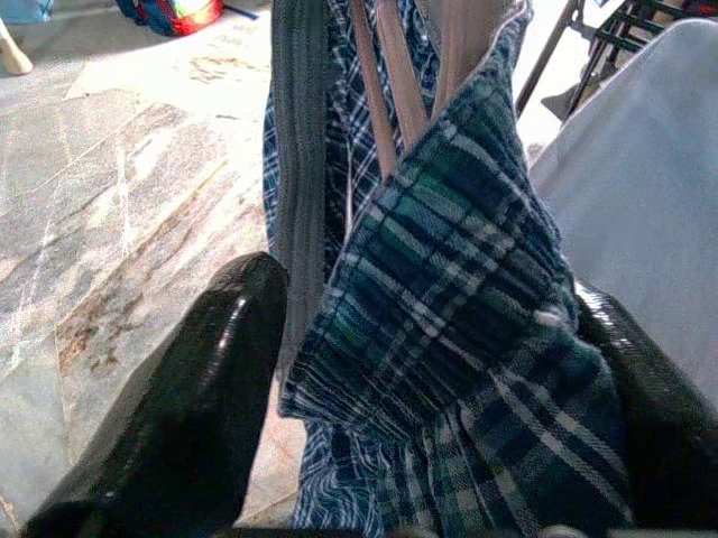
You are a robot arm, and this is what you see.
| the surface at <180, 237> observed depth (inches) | 40 |
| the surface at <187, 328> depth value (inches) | 3 |
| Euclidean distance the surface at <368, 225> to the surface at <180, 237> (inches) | 41 |
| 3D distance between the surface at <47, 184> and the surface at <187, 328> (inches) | 50 |
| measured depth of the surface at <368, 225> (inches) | 3 |
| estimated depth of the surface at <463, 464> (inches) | 3 |
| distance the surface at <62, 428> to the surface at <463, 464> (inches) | 36 |
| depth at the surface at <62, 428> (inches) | 31 |
